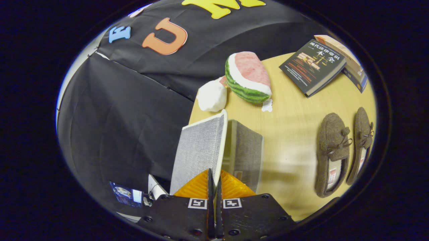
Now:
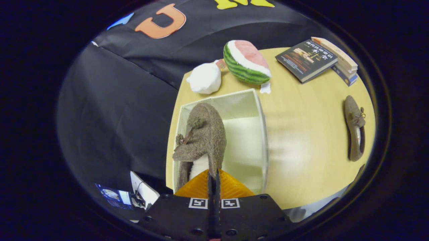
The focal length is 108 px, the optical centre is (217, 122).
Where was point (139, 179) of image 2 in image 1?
[155, 182]
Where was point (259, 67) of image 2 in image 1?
[256, 85]
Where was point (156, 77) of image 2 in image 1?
[174, 91]
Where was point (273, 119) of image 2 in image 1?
[271, 140]
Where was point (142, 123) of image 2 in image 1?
[163, 133]
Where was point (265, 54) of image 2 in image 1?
[269, 64]
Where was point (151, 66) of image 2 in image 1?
[168, 81]
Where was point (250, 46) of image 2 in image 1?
[250, 58]
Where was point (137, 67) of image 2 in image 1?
[154, 82]
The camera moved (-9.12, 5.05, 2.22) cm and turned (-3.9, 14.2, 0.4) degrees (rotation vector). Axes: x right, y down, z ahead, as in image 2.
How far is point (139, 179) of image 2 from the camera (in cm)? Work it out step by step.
In image 1: (155, 182)
Lens distortion: too large to triangulate
Estimated depth ≈ 56.9 cm
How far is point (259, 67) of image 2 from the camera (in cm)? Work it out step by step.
In image 1: (256, 85)
Lens distortion: too large to triangulate
Estimated depth ≈ 28.0 cm
